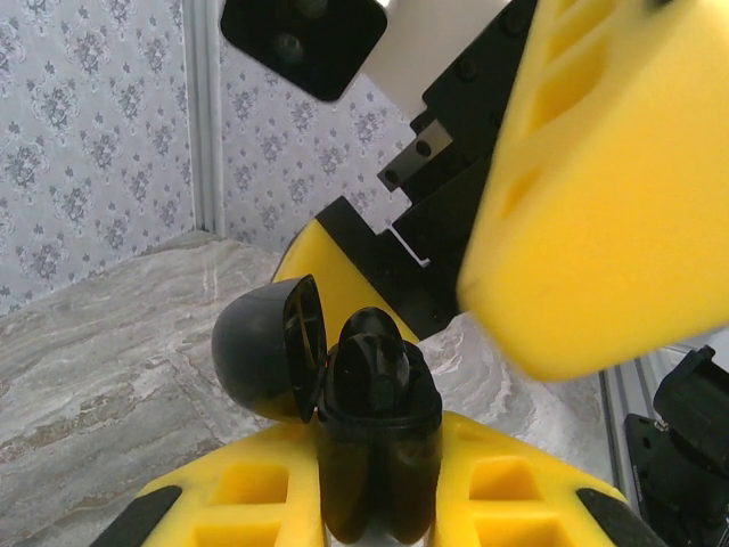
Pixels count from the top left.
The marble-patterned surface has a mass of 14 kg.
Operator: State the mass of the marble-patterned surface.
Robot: 14 kg
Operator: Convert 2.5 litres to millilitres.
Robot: 2500 millilitres
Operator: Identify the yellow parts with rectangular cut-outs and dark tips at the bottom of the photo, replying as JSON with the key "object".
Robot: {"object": "gripper fingers"}
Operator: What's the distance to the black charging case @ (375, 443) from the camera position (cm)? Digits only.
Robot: 6.4
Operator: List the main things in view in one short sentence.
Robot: In view are a glossy black hinged case, yellow gripper fingers, black and yellow robot parts, a marble-patterned surface and floral wallpaper.
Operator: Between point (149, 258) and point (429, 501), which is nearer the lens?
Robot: point (429, 501)
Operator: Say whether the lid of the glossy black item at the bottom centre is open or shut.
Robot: Open
